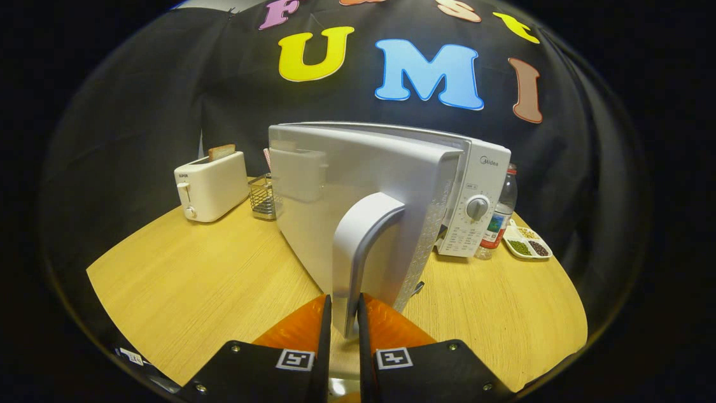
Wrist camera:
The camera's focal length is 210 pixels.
The plastic bottle at (500, 212) from the cream two-slot toaster at (212, 186), distance? Answer in cm. Leave out the unit. 62
how far between the pale wooden table at (186, 289) and the spot at pixel (305, 78)
Answer in cm. Leave out the unit. 79
Find which of the plastic bottle at (500, 212) and the cream two-slot toaster at (212, 186) lies farther from the camera. cream two-slot toaster
